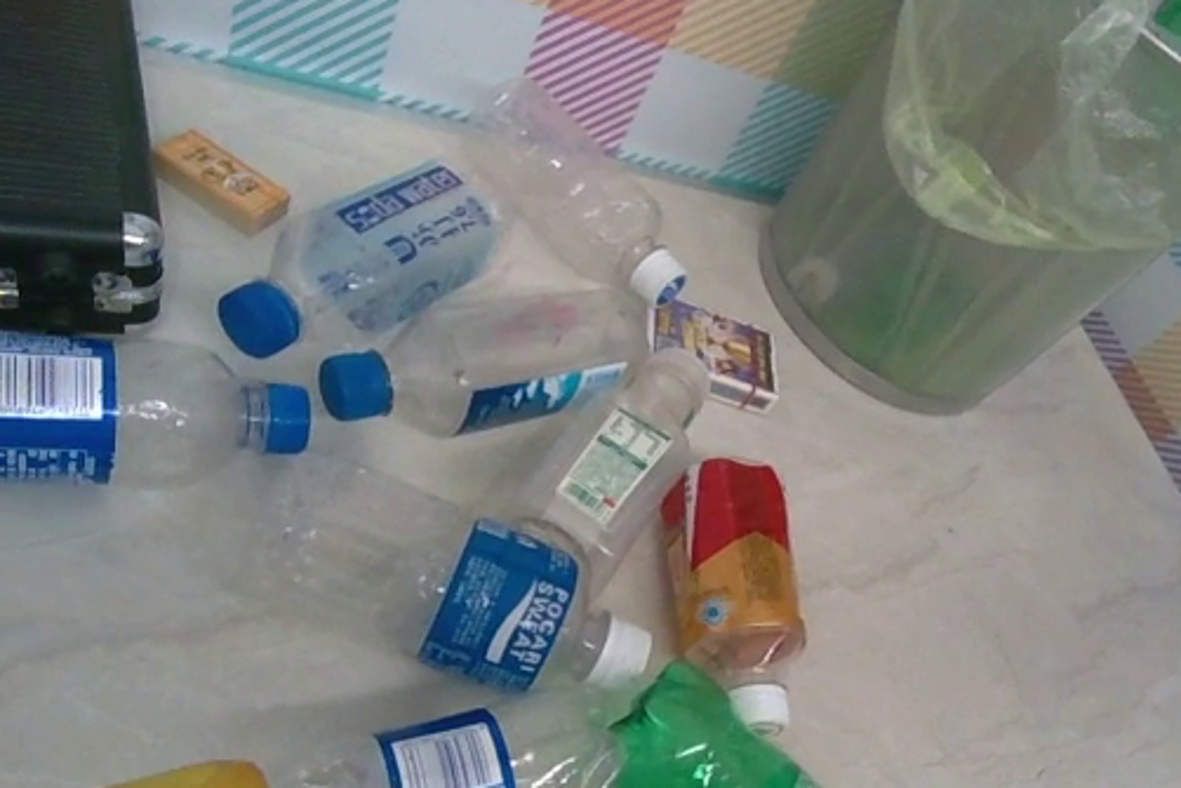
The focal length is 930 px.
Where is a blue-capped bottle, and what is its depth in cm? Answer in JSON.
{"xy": [372, 257], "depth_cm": 43.2}
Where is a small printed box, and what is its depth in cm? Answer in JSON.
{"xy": [732, 346], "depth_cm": 57.8}
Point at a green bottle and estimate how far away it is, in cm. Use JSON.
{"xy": [702, 775], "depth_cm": 36.6}
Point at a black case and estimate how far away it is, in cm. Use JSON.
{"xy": [74, 212], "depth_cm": 35.7}
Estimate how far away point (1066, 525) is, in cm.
67.3
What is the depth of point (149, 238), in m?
0.370
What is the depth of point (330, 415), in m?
0.433
